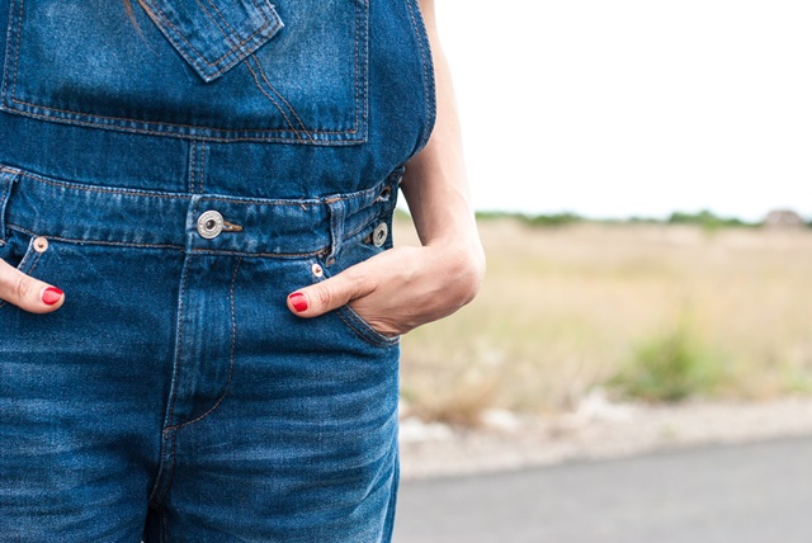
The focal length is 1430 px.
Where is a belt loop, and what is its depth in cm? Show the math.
Location: (335, 227)
Endpoints: (330, 265), (336, 198)
Size in the image = √((336 − 330)² + (265 − 198)²) = 67 px
Actual size ≈ 5.0 cm
Depth = focal length × actual size / size in the image = 1430 × 5.0 / 67 = 106.7 cm
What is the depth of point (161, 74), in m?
1.013
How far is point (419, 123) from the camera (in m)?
1.106
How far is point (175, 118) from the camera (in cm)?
101.4
